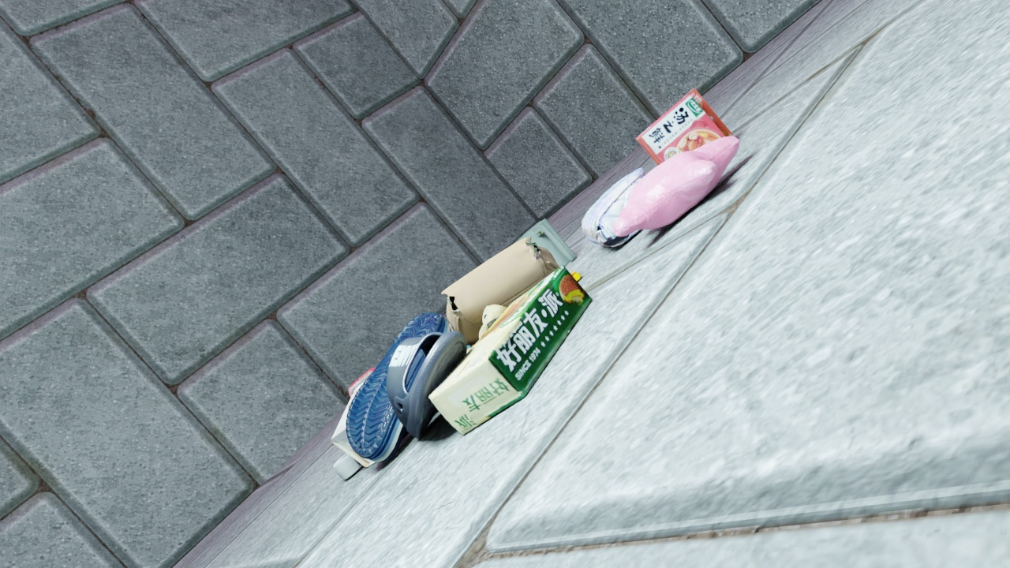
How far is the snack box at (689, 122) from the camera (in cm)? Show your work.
Edge pixels: (653, 160), (714, 110)
Physical size parallel to the image plane ≈ 12.5 cm
Size in the image = √((714 - 653)² + (160 - 110)²) = 79 px
Focal length ≈ 720 px
Depth = focal length · physical size / size in the image = 720 · 12.5 / 79 = 113.9 cm
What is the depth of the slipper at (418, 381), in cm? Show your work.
Edge pixels: (459, 332), (408, 433)
Physical size parallel to the image plane ≈ 14.7 cm
Size in the image = √((459 - 408)² + (433 - 332)²) = 113 px
Depth = focal length · physical size / size in the image = 720 · 14.7 / 113 = 93.7 cm
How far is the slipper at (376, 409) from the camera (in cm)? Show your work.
Edge pixels: (427, 312), (363, 458)
Physical size parallel to the image plane ≈ 24.4 cm
Size in the image = √((427 - 363)² + (458 - 312)²) = 159 px
Depth = focal length · physical size / size in the image = 720 · 24.4 / 159 = 110.5 cm
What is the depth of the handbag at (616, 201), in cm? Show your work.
Edge pixels: (581, 229), (644, 171)
Physical size parallel to the image plane ≈ 14.2 cm
Size in the image = √((644 - 581)² + (229 - 171)²) = 86 px
Depth = focal length · physical size / size in the image = 720 · 14.2 / 86 = 118.9 cm
